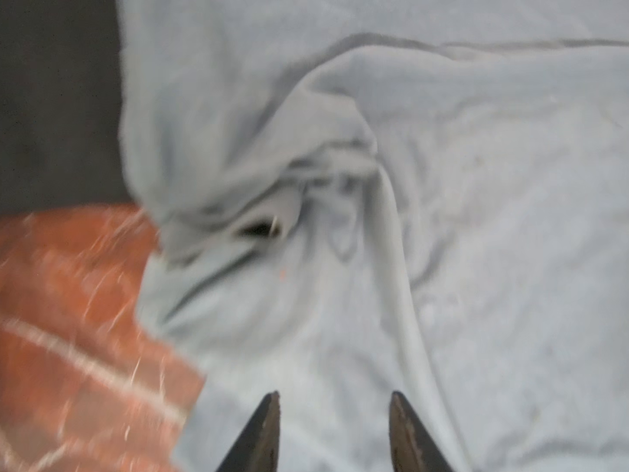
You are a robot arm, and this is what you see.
As far as I can tell, the surface at [34, 108] is 16.5 centimetres from the camera.
The depth of the surface at [300, 179] is 17.0 centimetres.
Going straight from the surface at [4, 286] to the surface at [520, 316] covers 32.9 centimetres.
